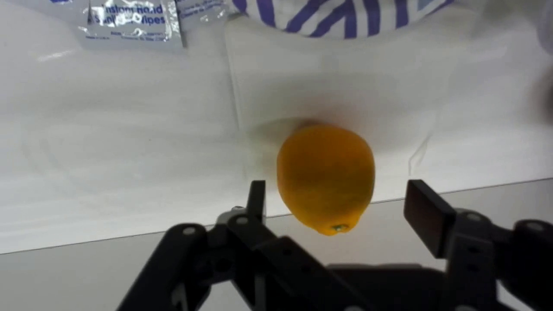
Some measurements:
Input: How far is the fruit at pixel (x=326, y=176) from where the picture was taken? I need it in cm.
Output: 17.7
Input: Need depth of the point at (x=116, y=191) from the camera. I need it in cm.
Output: 25.8
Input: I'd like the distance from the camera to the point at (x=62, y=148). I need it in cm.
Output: 22.5
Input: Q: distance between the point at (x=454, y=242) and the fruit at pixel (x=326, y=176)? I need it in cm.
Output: 8.6
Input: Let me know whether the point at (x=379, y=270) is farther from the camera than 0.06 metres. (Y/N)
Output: Y
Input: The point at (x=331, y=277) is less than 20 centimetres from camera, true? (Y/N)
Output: Y
